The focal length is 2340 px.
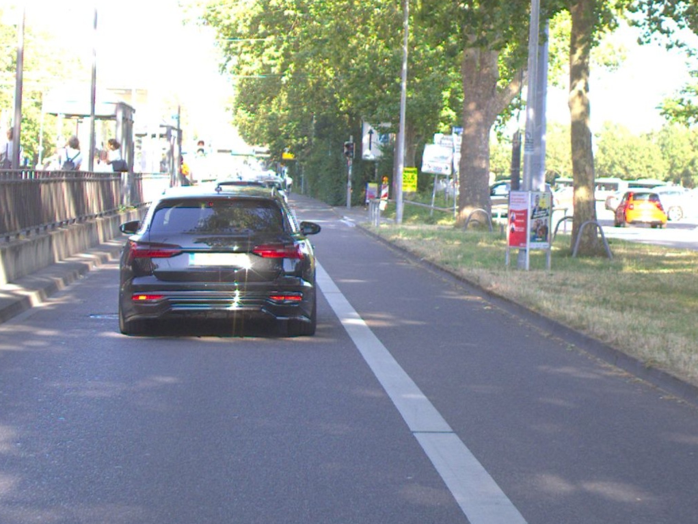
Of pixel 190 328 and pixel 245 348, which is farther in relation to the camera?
pixel 190 328

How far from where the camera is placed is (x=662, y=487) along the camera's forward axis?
449 inches

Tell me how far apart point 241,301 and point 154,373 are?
135 inches

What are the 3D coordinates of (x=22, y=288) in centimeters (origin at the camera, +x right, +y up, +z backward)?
(-374, -30, -2679)

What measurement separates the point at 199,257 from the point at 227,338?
937 mm

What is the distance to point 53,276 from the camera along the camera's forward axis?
30350mm

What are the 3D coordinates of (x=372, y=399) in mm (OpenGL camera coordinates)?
(155, -910, -15727)

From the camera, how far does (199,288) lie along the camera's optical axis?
2087 cm

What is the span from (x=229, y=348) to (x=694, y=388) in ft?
16.9

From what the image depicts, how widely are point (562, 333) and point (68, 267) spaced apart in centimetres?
1175

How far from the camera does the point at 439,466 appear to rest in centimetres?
1214

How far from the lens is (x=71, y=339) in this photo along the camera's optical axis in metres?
20.6

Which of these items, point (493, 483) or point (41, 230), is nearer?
point (493, 483)

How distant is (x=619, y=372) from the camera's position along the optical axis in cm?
1840

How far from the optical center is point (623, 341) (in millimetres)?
20086

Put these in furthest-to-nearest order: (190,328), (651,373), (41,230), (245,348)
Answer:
(41,230)
(190,328)
(245,348)
(651,373)

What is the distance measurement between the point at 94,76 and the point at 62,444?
42.3 m

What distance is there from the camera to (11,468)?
11.8 m

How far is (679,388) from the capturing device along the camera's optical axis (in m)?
17.0

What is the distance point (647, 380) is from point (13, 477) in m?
7.24

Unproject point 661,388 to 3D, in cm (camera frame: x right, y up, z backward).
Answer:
(225, -90, -1699)

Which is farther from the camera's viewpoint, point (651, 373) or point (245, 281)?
point (245, 281)

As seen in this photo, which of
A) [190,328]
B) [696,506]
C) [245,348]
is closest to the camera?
[696,506]
